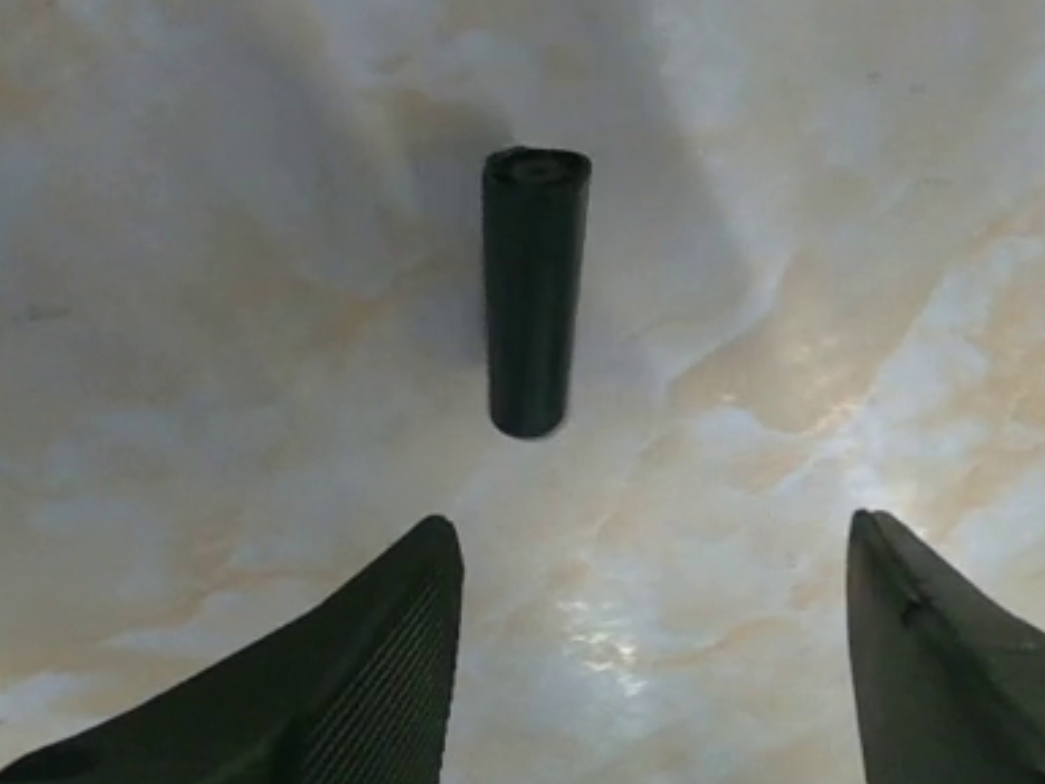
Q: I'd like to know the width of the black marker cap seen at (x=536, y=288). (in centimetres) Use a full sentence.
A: Side to side, the width of the black marker cap seen at (x=536, y=288) is about 1.2 centimetres.
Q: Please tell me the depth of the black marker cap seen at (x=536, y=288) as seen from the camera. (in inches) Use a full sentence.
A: The depth of the black marker cap seen at (x=536, y=288) is 5.6 inches.
